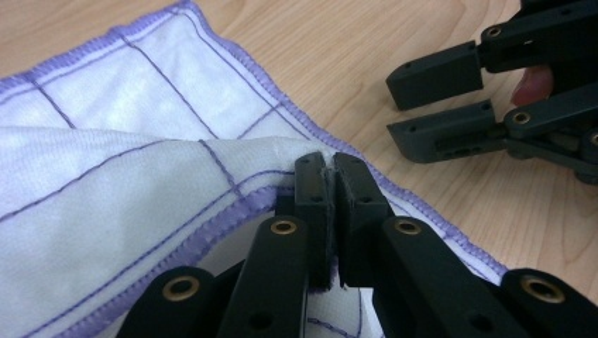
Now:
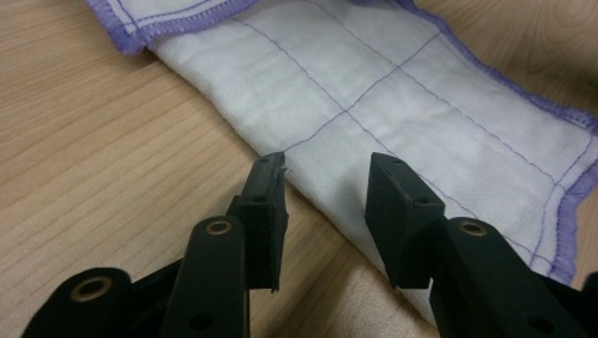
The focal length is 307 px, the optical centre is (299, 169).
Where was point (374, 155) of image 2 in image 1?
on the gripper
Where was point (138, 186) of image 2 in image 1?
out of view
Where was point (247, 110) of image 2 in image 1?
out of view
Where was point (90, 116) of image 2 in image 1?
out of view
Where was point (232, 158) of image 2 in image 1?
out of view
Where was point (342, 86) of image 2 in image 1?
out of view
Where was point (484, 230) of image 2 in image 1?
on the gripper
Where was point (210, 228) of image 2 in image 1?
on the gripper
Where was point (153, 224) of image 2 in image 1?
out of view
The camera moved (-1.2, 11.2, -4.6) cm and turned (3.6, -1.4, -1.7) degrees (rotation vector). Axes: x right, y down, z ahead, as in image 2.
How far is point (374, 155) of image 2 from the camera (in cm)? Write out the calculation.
In image 1: it moves with the camera, so can't triangulate
Estimated depth ~ 9.6 cm
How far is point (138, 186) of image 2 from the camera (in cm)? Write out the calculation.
In image 1: out of view, so can't triangulate
Estimated depth ~ 10.8 cm
